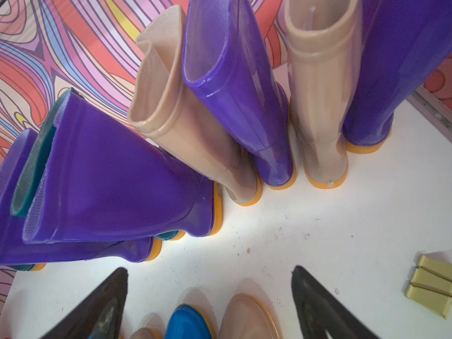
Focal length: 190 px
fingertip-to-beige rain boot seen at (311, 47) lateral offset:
5.6 centimeters right
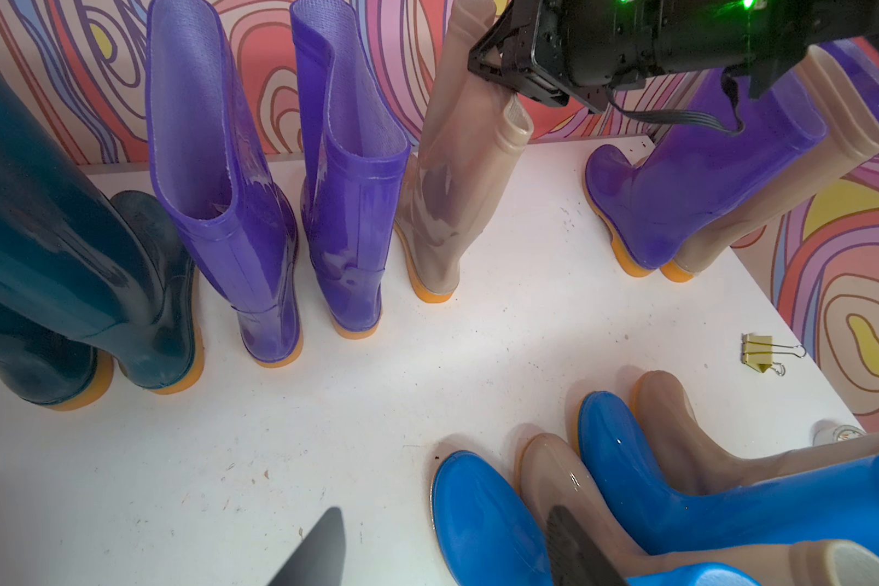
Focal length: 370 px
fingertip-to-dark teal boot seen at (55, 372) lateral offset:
33.1 centimeters left
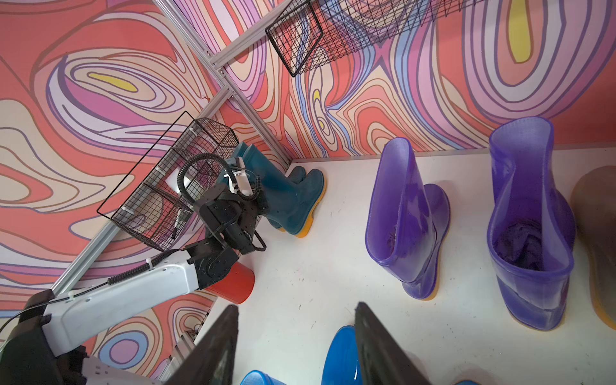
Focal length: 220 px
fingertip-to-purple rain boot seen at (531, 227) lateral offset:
31.5 centimeters right
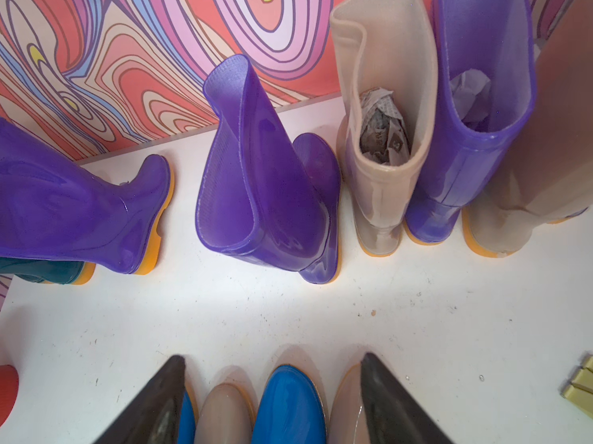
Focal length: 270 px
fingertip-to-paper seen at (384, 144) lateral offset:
10.2 centimeters right
